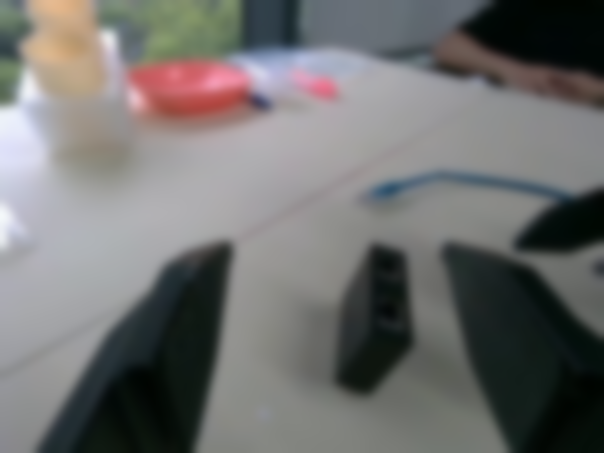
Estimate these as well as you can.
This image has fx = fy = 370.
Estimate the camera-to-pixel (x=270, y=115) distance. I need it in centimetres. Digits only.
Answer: 46.3
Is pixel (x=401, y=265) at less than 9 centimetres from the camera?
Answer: No.
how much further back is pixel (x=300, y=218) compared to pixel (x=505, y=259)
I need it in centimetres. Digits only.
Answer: 19.8
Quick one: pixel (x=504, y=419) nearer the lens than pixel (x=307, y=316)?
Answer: Yes.
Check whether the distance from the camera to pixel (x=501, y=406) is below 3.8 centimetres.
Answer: No.
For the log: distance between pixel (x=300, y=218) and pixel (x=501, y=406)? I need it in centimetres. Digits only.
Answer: 21.5
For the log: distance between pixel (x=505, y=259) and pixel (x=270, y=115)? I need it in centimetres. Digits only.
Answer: 41.7
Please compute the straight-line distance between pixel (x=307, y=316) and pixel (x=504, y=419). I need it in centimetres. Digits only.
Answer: 13.5
